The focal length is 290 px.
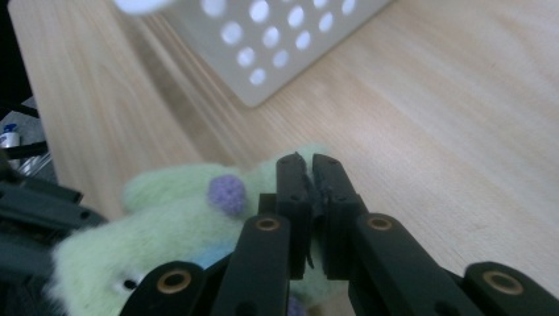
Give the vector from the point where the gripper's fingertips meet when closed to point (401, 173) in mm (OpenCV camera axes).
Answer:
(47, -2, 17)

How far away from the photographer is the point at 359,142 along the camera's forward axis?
0.460 feet

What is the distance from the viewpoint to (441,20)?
149 millimetres

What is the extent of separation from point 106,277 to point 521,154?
156 mm

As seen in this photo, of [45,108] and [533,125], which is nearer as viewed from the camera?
[533,125]

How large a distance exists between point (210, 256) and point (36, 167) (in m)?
1.493

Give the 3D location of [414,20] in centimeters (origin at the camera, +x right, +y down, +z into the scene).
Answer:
(7.4, -7.5, 15.4)

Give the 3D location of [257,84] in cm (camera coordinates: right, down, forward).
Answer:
(-1.1, -3.9, 15.1)

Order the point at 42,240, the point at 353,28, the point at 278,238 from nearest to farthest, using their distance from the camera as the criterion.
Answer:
the point at 278,238, the point at 42,240, the point at 353,28

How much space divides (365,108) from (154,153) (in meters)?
0.130

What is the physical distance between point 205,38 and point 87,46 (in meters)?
0.203

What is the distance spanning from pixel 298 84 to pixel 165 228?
0.111 metres

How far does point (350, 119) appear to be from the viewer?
146 mm

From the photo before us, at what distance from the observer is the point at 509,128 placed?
4.76 inches

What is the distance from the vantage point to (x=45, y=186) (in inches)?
4.39

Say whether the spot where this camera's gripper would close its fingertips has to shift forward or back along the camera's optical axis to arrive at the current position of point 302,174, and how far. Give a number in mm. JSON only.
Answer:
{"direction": "back", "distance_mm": 18}

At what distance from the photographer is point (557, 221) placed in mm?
105

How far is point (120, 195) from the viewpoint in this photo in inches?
7.04

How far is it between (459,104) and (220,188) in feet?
0.375

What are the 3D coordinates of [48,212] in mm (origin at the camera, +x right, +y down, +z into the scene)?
(-76, 18, 94)

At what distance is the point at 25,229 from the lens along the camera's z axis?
0.101 meters

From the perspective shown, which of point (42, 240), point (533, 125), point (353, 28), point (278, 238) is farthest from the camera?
point (353, 28)

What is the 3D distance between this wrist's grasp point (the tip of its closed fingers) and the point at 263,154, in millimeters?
48

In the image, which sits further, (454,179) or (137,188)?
(454,179)

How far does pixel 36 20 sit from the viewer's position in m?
0.301

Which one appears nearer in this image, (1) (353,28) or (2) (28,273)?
(2) (28,273)

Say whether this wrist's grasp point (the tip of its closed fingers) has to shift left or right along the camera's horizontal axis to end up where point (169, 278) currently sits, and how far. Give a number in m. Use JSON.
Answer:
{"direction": "left", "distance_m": 0.031}
